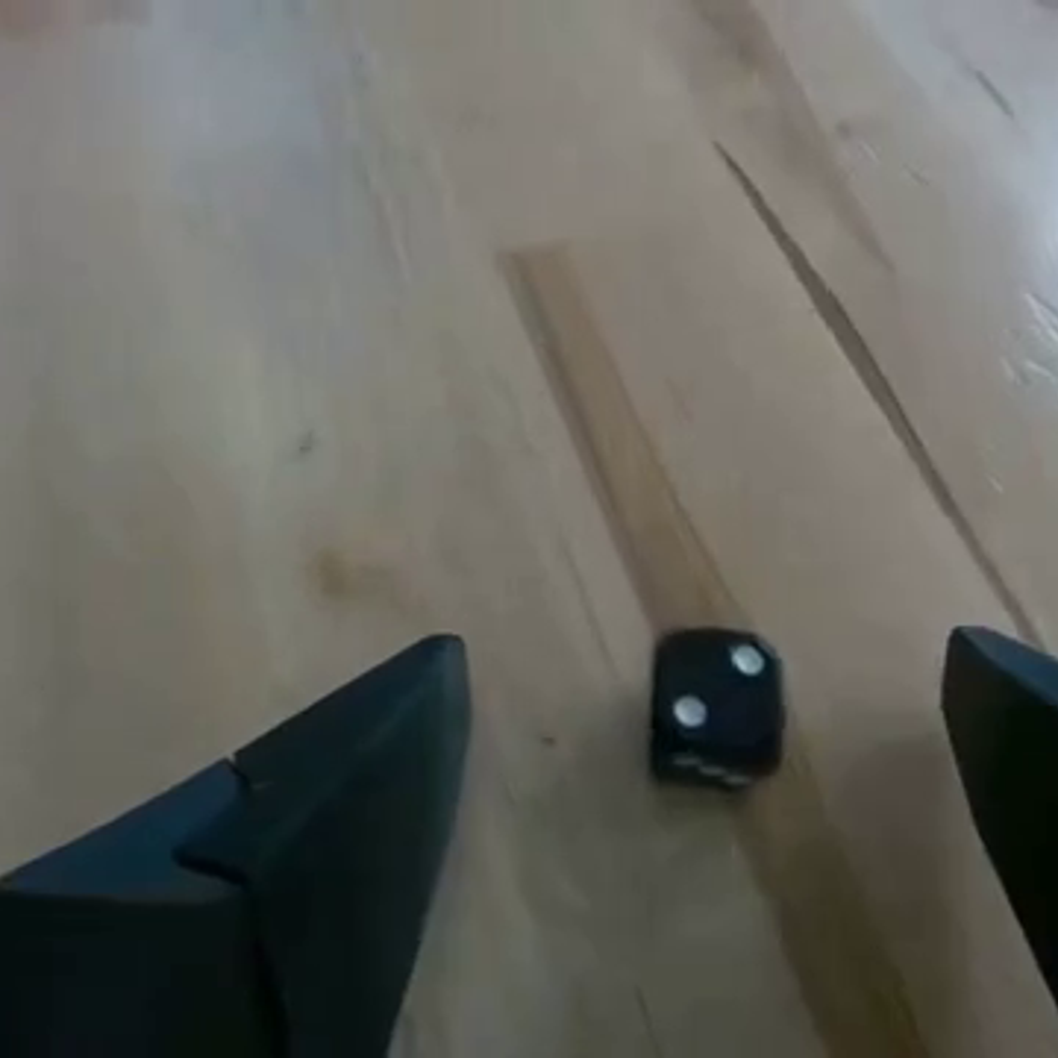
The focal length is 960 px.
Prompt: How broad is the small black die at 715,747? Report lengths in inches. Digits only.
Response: 0.6

